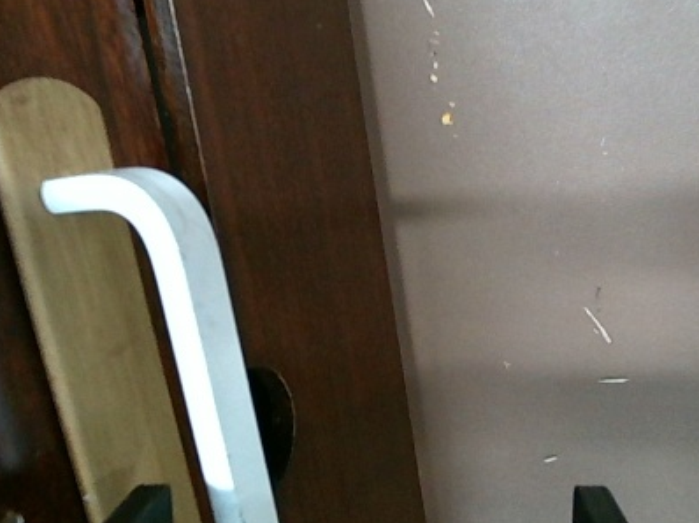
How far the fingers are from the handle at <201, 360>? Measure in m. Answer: It's 0.06 meters.
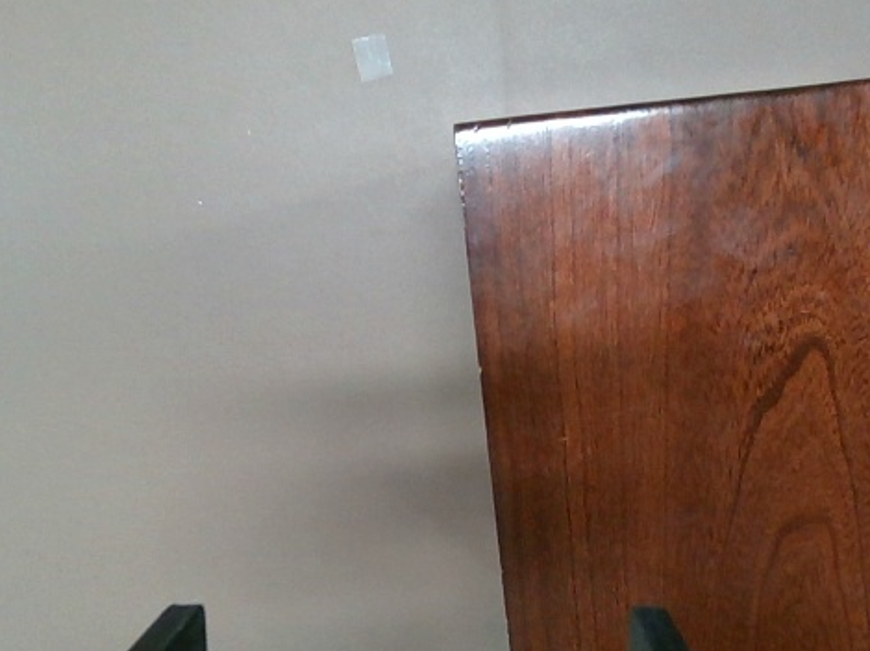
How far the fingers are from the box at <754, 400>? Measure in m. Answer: It's 0.24 meters.
